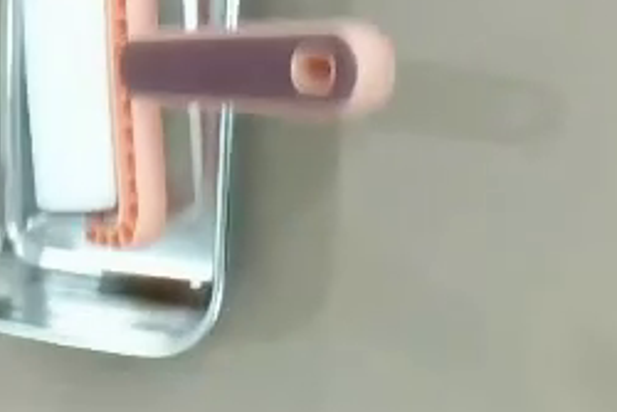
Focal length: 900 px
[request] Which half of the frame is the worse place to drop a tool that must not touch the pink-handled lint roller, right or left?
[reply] left
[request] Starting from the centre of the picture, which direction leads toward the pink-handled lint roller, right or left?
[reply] left
